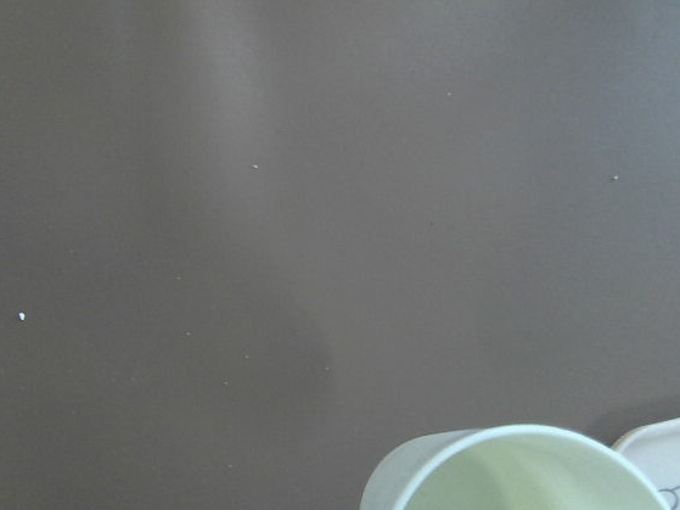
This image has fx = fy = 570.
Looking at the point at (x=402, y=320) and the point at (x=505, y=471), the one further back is the point at (x=402, y=320).
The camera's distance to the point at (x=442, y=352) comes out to 11.8 in.
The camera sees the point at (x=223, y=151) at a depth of 11.9 in.
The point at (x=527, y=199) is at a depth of 12.6 in.
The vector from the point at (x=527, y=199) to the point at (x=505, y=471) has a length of 6.3 in.
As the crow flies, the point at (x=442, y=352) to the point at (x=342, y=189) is 4.0 in.
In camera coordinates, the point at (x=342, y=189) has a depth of 12.1 in.
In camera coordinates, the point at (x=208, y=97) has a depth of 12.1 in.
